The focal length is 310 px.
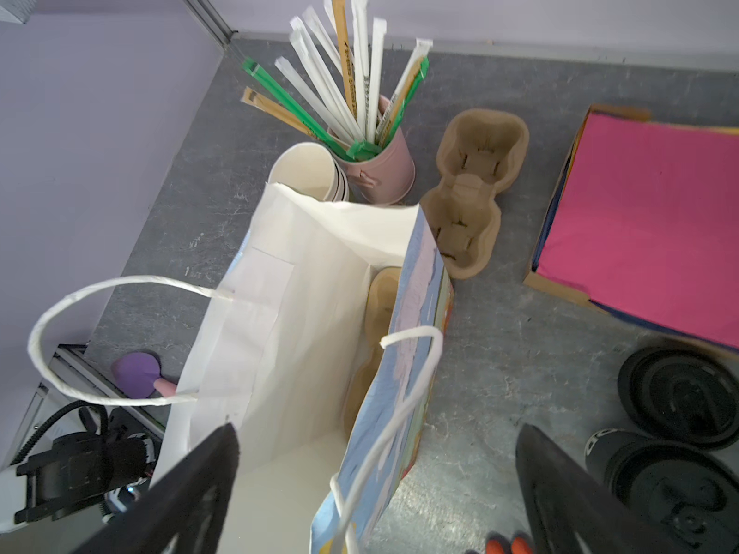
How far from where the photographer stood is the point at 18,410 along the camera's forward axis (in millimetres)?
636

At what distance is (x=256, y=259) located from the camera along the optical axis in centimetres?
22.0

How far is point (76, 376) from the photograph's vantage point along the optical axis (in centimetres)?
62.1

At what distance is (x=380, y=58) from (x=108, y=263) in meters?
0.701

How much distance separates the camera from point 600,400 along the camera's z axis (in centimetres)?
34.2

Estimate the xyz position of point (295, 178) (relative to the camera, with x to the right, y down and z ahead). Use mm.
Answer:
(-94, -119, 400)

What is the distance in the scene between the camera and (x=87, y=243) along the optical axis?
643mm

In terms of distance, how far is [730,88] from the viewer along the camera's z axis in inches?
14.10

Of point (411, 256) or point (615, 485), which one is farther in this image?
point (615, 485)

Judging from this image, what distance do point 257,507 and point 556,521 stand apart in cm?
24.3

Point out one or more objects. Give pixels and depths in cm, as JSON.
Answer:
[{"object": "cup", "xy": [675, 499], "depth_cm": 22.1}]

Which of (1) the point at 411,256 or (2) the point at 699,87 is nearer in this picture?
(1) the point at 411,256

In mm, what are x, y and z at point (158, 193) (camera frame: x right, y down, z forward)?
(-487, -183, 725)

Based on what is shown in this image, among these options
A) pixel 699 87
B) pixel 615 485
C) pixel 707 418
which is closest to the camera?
pixel 615 485

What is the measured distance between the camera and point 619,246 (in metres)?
0.322

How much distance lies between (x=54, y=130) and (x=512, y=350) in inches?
32.07

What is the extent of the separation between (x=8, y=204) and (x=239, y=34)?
53.1 centimetres

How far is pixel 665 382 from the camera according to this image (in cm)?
29.5
